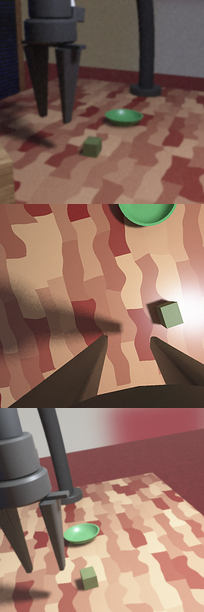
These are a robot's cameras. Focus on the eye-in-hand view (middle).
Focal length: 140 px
From the camera's viewpoint, the farther of the block at x=169, y=314 and the surface at x=106, y=294 is the surface at x=106, y=294.
The surface at x=0, y=403 has a depth from the camera of 233 mm.
The estimated depth of the surface at x=85, y=236 from the camera is 197 mm.
Along the camera's viewing axis, the surface at x=35, y=219 is 203 mm out.
Measured from the camera, the surface at x=30, y=313 is 215 mm away.
The camera sees the surface at x=84, y=346 at a depth of 210 mm.
The surface at x=144, y=366 sits 201 mm from the camera.
